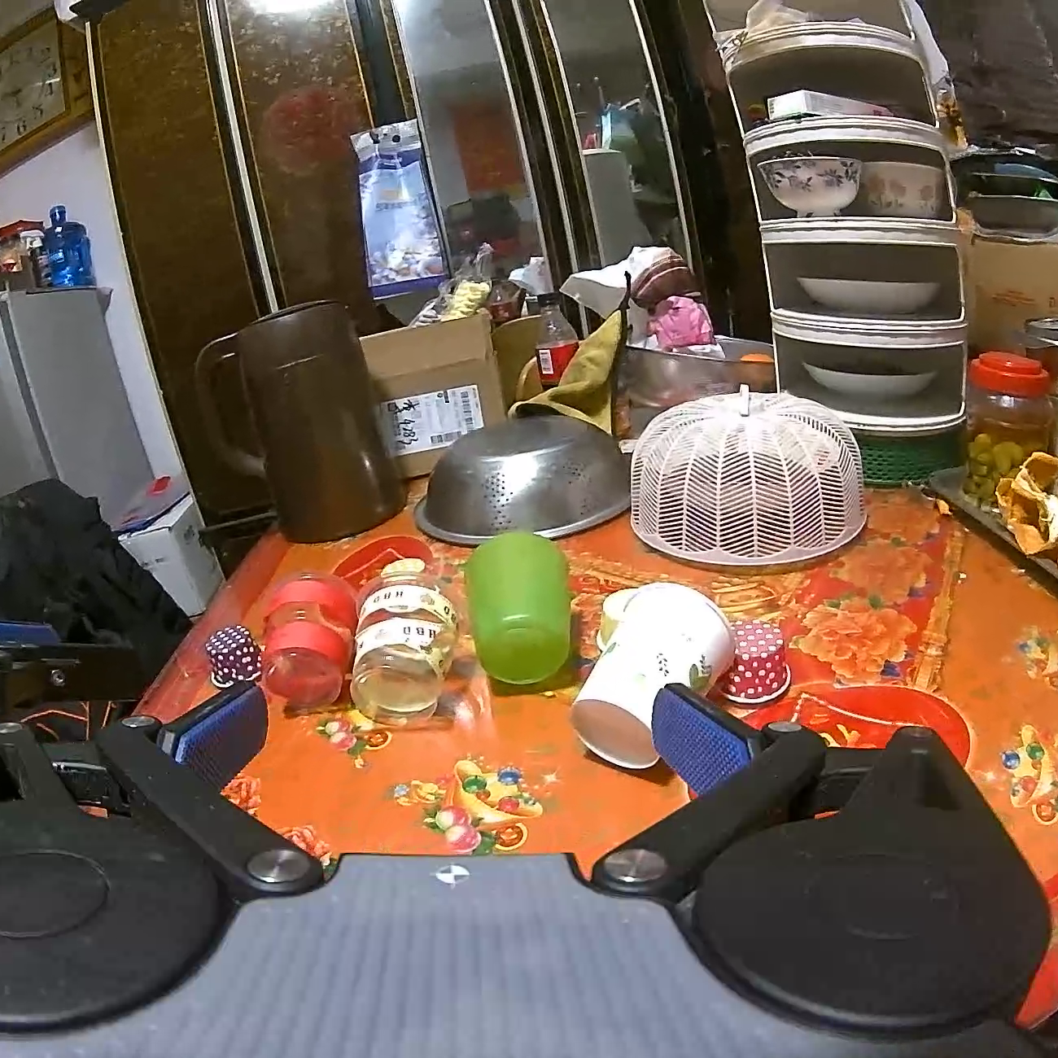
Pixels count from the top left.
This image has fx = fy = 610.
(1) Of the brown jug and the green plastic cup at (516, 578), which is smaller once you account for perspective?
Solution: the green plastic cup
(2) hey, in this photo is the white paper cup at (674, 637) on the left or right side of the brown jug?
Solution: right
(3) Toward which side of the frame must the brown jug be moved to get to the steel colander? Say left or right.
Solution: right
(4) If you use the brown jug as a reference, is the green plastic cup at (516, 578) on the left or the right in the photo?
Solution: right
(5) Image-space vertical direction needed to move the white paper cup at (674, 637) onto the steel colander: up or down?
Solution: up
